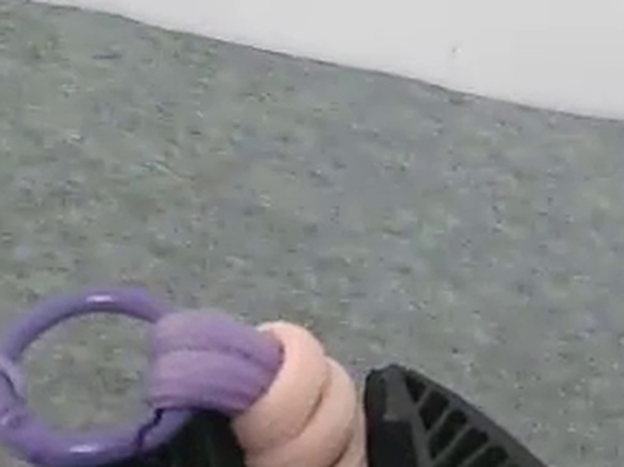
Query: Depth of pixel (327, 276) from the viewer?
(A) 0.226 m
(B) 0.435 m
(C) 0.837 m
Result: B
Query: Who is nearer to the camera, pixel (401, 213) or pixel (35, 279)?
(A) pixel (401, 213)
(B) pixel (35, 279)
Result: B
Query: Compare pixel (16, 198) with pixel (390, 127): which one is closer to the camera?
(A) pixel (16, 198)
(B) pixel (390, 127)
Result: A
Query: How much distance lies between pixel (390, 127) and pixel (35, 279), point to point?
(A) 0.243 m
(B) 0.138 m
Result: A
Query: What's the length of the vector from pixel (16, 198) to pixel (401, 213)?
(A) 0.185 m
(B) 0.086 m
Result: A
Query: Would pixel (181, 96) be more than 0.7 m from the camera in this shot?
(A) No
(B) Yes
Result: A
